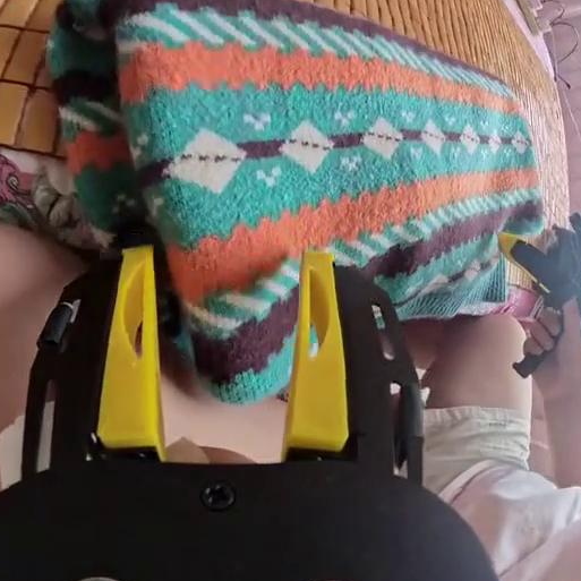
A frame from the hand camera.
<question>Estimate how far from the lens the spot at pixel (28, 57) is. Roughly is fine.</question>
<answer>Approximately 10 centimetres.</answer>
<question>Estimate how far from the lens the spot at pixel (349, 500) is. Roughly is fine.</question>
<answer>Approximately 5 centimetres.</answer>
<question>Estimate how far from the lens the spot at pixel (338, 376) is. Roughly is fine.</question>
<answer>Approximately 8 centimetres.</answer>
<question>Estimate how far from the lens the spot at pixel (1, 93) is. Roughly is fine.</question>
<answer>Approximately 10 centimetres.</answer>
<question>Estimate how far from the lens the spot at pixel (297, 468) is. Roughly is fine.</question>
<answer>Approximately 6 centimetres.</answer>
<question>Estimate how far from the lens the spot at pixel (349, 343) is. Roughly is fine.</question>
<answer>Approximately 9 centimetres.</answer>
